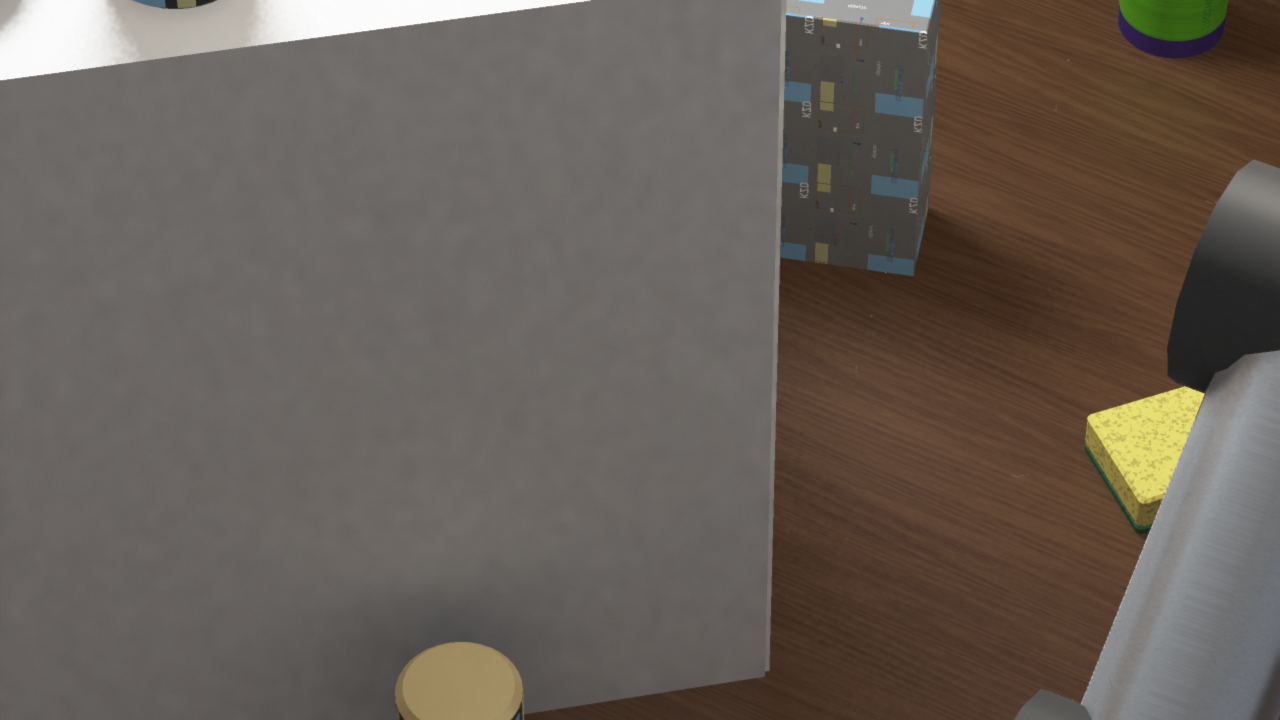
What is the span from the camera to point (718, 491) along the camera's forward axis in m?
2.253

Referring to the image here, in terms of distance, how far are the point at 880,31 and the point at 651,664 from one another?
15.38 inches

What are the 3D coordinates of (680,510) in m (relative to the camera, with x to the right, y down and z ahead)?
(0.021, 0.079, 2.258)

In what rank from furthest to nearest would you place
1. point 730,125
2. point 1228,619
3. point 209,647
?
point 209,647 > point 730,125 > point 1228,619

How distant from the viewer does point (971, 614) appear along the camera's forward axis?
240.3cm

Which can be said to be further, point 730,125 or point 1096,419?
point 1096,419

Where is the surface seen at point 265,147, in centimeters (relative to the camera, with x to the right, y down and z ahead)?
(-17.6, -10.0, 201.4)

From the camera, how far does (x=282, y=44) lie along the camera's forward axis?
197.0 centimetres

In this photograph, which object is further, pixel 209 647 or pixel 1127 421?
pixel 1127 421

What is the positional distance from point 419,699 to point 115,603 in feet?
0.546

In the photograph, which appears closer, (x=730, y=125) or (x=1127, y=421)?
(x=730, y=125)

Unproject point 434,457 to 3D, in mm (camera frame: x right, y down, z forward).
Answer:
(-105, 50, 2191)

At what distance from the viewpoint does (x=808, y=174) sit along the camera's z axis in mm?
2541

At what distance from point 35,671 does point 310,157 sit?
38.0 cm

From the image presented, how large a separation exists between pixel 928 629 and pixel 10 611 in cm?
51.9

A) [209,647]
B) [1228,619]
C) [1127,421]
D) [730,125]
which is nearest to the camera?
[1228,619]

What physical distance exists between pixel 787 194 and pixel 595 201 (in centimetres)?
48.8

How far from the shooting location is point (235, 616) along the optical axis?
7.382ft

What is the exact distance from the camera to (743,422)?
2.218 m

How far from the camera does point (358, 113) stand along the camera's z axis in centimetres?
201.0

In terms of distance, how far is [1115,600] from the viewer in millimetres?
2409

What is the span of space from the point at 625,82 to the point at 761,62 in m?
0.066

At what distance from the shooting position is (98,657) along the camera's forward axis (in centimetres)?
225.2
